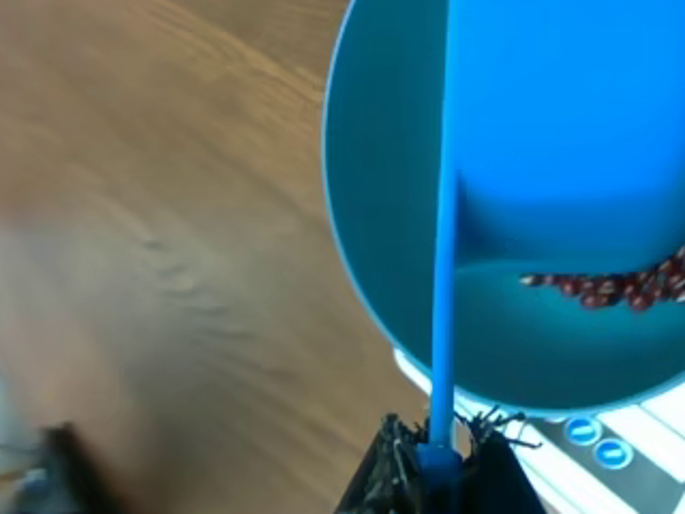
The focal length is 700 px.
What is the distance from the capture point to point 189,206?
0.512 metres

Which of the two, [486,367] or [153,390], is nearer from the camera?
[486,367]

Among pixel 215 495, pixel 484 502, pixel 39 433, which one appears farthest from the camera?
pixel 39 433

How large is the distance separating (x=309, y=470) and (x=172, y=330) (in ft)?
0.545

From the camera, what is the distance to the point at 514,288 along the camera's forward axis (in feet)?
0.810

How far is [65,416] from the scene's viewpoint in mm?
652

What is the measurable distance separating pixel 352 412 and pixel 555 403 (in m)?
0.215

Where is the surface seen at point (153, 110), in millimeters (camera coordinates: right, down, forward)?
(-142, -113, 555)

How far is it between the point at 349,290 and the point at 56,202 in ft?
1.299

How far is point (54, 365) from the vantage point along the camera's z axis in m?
0.671

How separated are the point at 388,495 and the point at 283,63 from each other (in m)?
0.394

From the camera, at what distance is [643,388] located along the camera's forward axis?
163 mm

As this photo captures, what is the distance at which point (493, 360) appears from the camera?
218mm

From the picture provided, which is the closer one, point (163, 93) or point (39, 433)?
point (163, 93)

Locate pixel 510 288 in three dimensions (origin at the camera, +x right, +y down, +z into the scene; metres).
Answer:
(0.061, 0.011, 0.247)

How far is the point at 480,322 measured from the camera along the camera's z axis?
0.778ft

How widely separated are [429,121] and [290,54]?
0.624ft

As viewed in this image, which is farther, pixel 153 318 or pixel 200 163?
pixel 153 318

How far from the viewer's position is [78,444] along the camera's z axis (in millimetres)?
633

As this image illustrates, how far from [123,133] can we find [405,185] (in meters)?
0.389

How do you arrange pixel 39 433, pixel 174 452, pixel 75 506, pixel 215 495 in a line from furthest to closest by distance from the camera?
pixel 39 433 > pixel 75 506 > pixel 174 452 > pixel 215 495

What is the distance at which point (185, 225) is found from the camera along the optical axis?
1.695 feet

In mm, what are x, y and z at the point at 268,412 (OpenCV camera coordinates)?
(-42, 93, 442)
